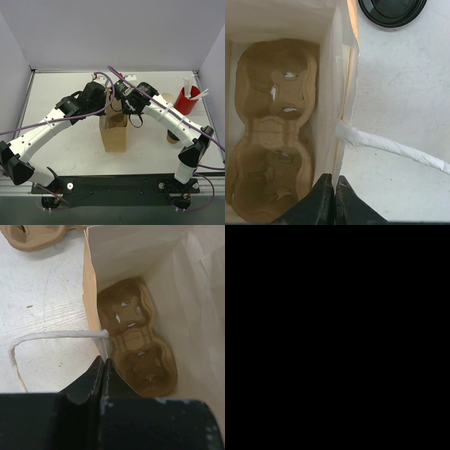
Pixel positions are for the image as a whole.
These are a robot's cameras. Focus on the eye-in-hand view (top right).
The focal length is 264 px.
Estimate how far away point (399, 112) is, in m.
0.384
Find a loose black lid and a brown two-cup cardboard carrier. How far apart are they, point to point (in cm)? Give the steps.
Loose black lid: at (391, 3), depth ≈ 33.7 cm
Brown two-cup cardboard carrier: at (271, 128), depth ≈ 29.8 cm
Difference in the image plane ≈ 22.0 cm
Depth difference = 33.7 - 29.8 = 3.9 cm
Straight-line distance = √(difference in the image plane² + depth difference²) = √(22.0² + 3.9²) = 22.3 cm
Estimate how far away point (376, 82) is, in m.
0.370
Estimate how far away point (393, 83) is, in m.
0.373
